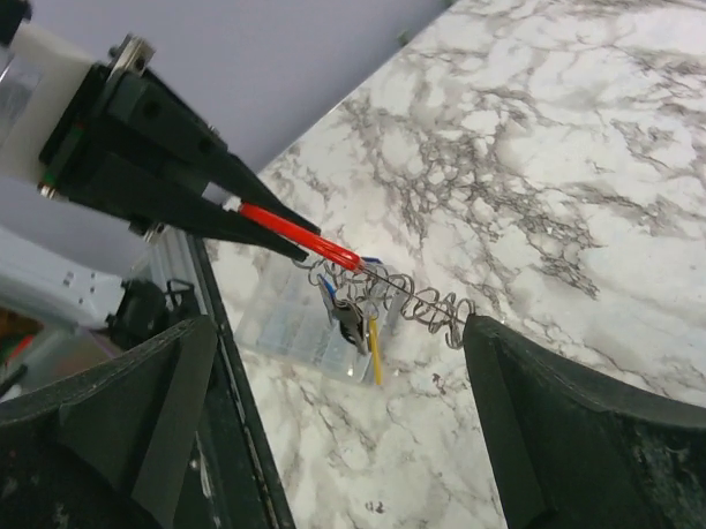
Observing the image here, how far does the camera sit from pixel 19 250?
484mm

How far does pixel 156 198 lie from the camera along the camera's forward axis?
21.3 centimetres

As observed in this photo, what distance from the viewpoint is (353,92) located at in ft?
2.60

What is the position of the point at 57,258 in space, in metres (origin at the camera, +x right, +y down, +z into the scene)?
(-0.341, -0.007, 0.517)

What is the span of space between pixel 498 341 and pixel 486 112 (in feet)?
1.84

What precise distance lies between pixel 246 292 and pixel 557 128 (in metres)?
0.47

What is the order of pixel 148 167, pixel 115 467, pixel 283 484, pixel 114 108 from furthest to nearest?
pixel 283 484 > pixel 148 167 > pixel 114 108 > pixel 115 467

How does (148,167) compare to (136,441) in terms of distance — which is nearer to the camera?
(136,441)

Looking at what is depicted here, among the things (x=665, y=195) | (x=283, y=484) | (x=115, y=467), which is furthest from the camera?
(x=283, y=484)

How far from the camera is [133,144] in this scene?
0.669ft

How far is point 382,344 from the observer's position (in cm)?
51.5

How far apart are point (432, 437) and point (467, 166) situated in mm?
333

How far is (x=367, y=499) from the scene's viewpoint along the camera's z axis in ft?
1.44

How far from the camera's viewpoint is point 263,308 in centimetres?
62.1

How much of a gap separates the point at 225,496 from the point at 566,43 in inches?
28.19

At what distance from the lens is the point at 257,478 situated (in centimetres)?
51.8

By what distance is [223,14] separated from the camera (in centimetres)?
69.0

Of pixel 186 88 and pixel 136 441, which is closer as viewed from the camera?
pixel 136 441

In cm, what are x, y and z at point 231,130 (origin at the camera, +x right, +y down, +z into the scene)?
(-21.6, -23.8, 80.5)

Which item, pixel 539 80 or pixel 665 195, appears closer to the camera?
pixel 665 195

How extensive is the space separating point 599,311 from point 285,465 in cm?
36.4

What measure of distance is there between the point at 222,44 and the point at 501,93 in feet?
1.44

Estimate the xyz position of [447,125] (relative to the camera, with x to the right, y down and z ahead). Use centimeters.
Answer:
(13.2, -19.6, 63.5)
